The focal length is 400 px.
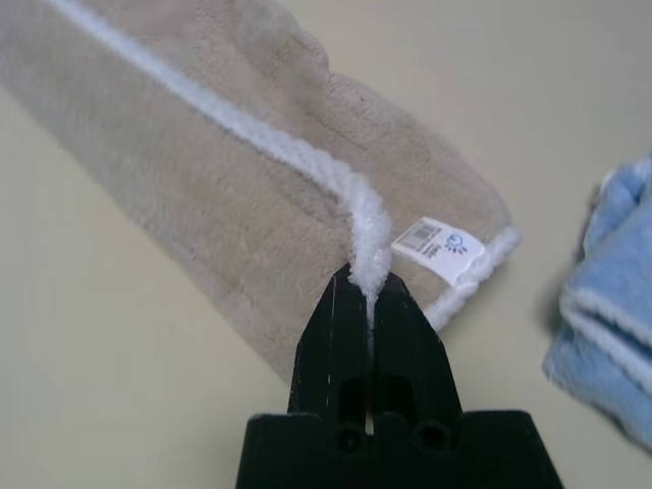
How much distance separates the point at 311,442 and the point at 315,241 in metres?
0.09

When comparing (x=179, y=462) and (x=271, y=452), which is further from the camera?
(x=179, y=462)

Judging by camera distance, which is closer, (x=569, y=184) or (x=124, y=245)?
(x=124, y=245)

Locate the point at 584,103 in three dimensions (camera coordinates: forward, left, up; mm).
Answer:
(269, -180, 96)

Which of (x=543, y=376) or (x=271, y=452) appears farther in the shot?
(x=543, y=376)

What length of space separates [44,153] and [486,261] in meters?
0.19

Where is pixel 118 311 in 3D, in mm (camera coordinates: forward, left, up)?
(156, 79, -26)

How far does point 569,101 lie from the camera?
267 mm

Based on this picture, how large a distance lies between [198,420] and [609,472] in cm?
16.4

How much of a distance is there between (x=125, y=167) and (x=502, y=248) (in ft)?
0.52

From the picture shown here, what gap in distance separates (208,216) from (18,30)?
0.14 metres

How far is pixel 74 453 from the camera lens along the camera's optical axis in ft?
0.44

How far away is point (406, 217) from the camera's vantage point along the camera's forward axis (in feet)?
0.57

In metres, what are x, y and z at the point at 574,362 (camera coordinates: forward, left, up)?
(0.171, -0.110, -0.051)

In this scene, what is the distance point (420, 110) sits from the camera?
0.779 feet

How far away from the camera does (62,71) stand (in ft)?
0.59

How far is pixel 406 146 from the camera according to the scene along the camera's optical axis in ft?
0.64

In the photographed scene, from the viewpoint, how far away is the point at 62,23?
0.18m

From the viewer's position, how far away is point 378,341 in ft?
0.29

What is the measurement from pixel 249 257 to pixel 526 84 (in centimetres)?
23.1

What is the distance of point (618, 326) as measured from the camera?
0.500 feet

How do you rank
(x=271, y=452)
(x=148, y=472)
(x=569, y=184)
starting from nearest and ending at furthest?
(x=271, y=452)
(x=148, y=472)
(x=569, y=184)

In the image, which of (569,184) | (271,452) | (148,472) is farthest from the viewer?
(569,184)
